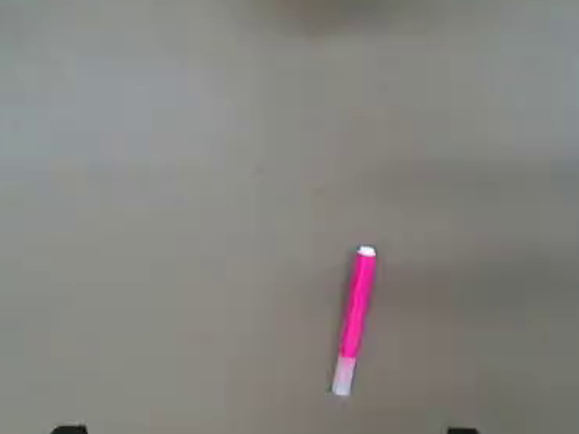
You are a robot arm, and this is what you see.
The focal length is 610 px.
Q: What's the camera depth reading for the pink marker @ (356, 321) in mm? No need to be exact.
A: The depth is 517mm.
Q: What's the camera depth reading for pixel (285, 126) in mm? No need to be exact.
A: The depth is 509mm.
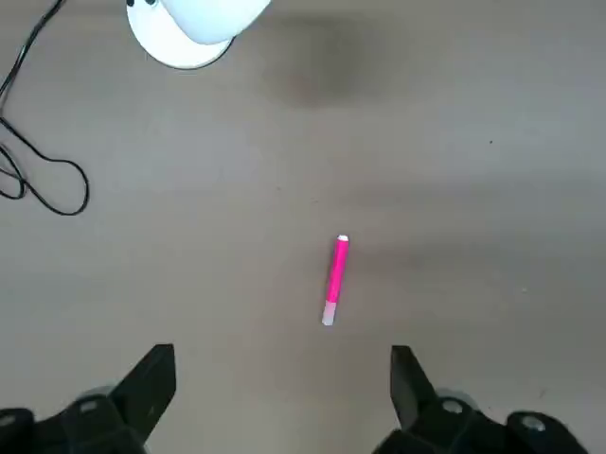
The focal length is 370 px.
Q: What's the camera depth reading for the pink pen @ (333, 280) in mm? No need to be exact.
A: The depth is 521mm.
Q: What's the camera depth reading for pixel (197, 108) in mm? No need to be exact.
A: The depth is 492mm.
